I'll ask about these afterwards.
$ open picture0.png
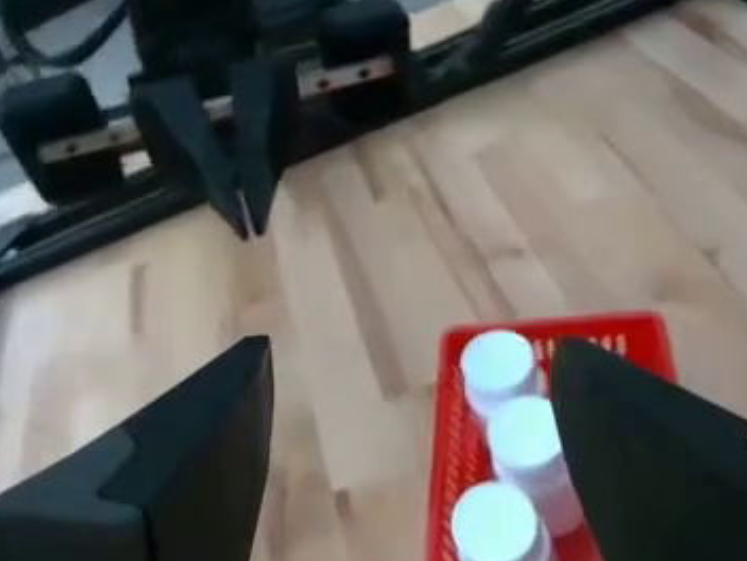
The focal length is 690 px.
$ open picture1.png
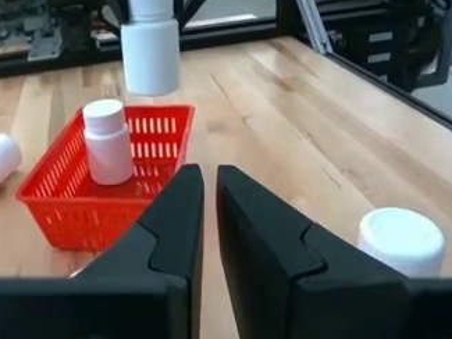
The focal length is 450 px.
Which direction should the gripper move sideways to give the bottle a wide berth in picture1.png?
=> right
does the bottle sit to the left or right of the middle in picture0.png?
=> right
